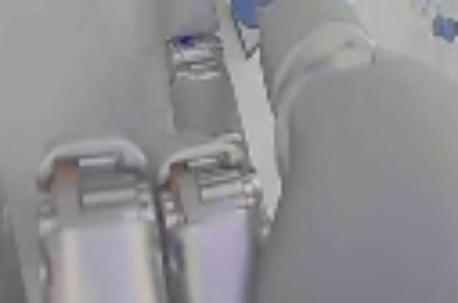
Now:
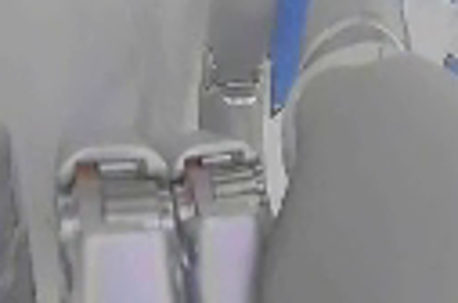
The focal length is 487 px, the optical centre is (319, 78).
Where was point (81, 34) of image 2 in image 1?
[25, 64]
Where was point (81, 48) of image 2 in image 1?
[29, 78]
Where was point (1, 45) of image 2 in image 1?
out of view
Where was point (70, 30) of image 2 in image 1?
[13, 66]
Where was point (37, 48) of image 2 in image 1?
out of view
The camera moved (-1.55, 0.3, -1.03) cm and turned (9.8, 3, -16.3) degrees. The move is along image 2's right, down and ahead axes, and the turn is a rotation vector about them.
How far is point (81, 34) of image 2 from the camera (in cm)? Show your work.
In image 1: (25, 64)
Lens distortion: too large to triangulate
Depth by eye: about 10.9 cm
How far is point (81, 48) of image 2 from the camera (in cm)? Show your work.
In image 1: (29, 78)
Lens distortion: too large to triangulate
Depth by eye: about 11.0 cm
